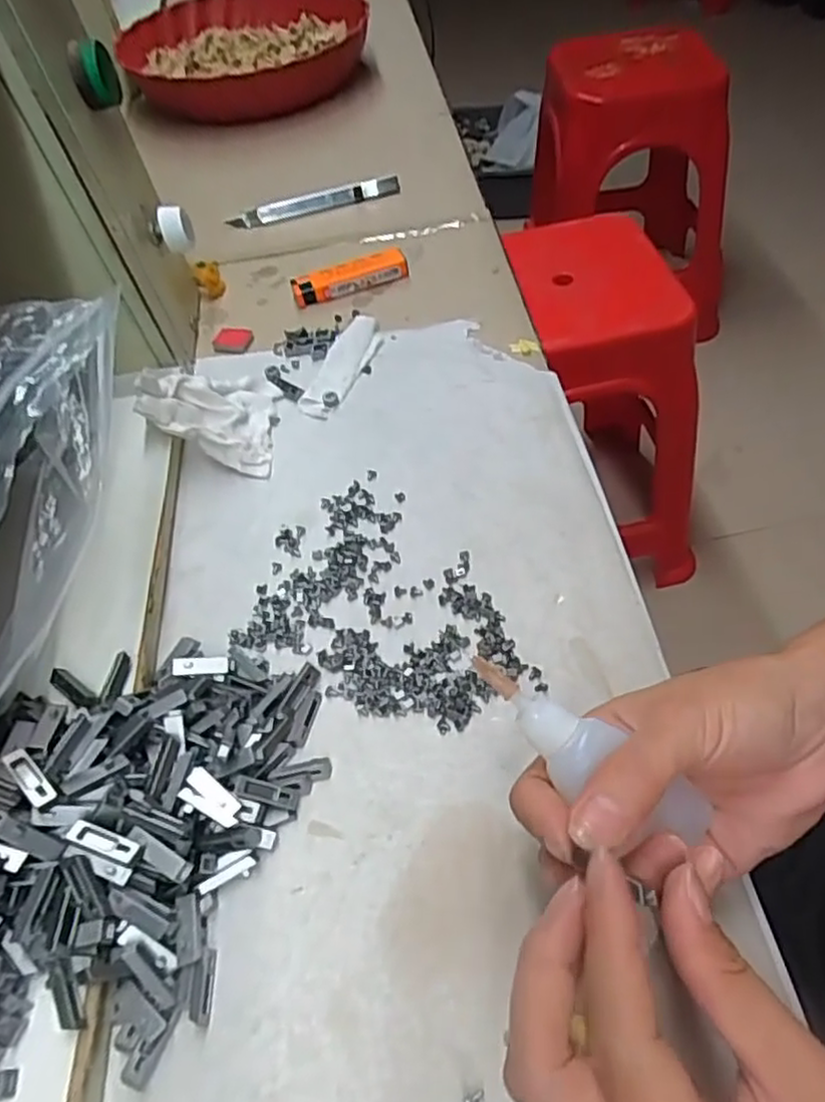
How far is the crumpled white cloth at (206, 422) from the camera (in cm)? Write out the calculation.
Edges: (134, 407), (275, 407)
Real span: about 8.0 cm
Span in pixels = 275 - 134 = 141 px
Focal length: about 700 px
Depth = focal length * real span / span in pixels = 700 * 8.0 / 141 = 39.7 cm
